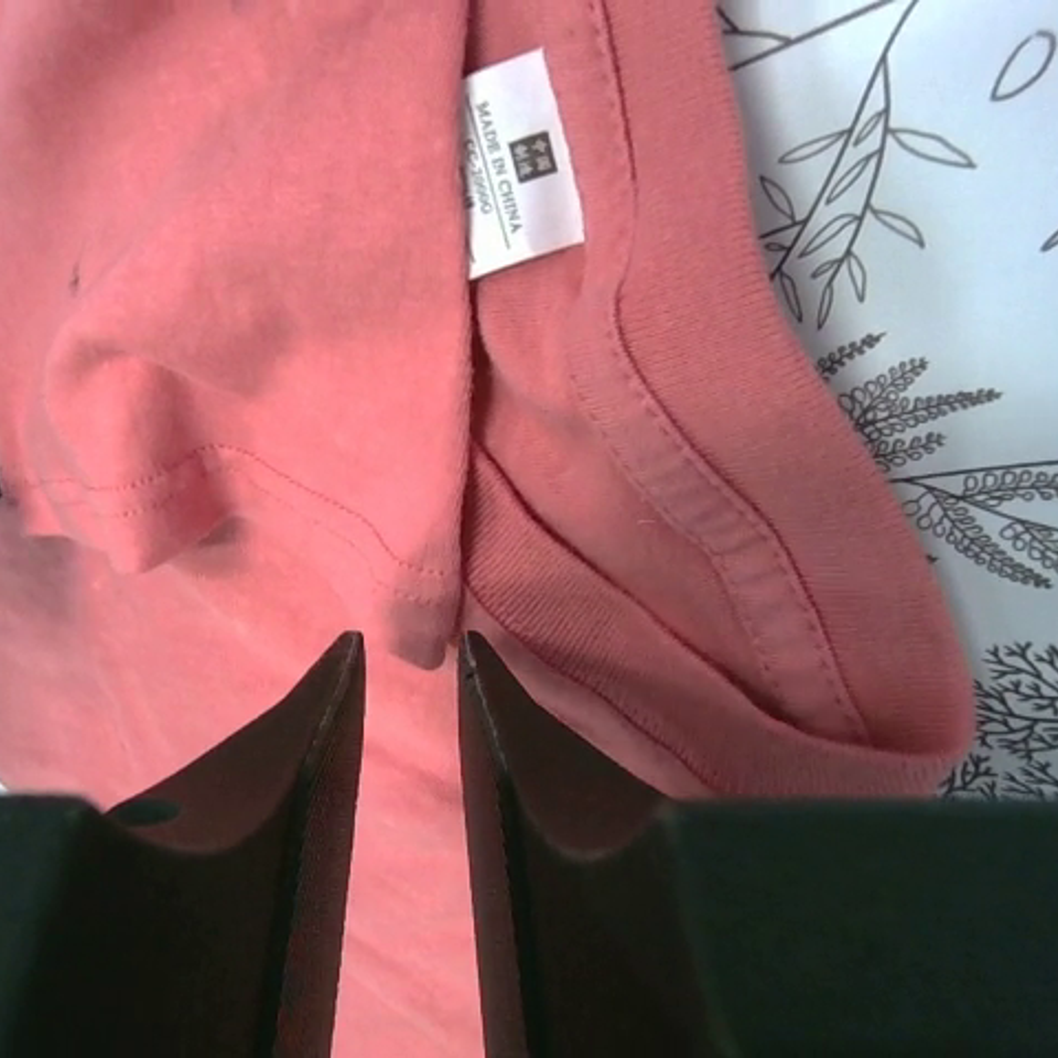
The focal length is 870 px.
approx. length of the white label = 2.5 cm
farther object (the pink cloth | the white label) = the pink cloth
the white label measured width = 1.4 cm
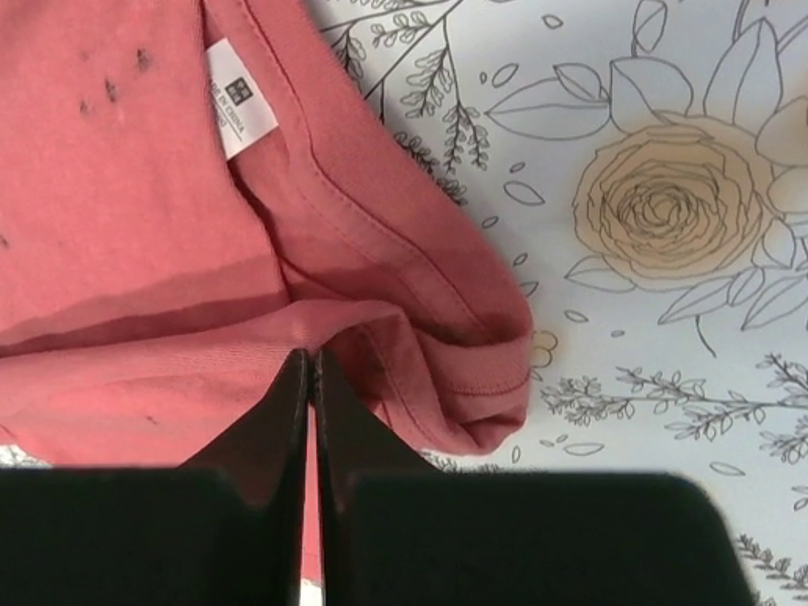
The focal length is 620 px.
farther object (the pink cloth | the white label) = the pink cloth
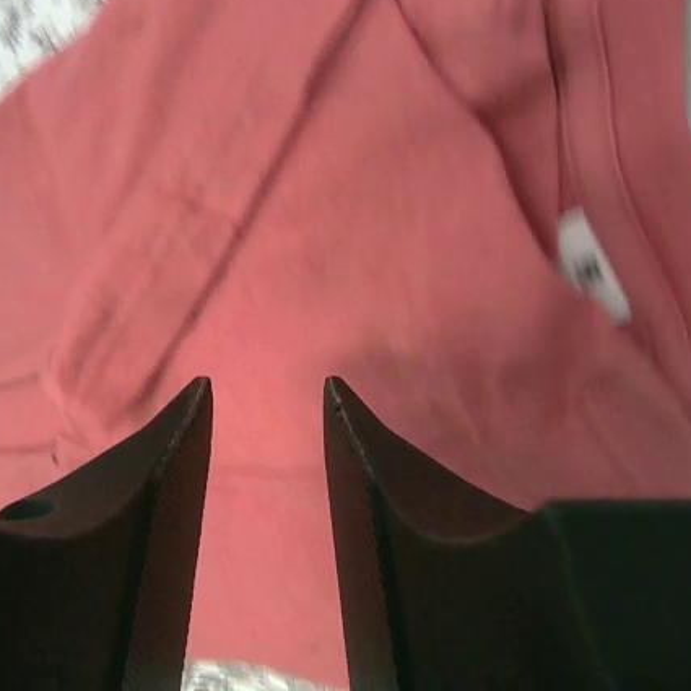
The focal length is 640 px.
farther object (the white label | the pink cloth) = the pink cloth
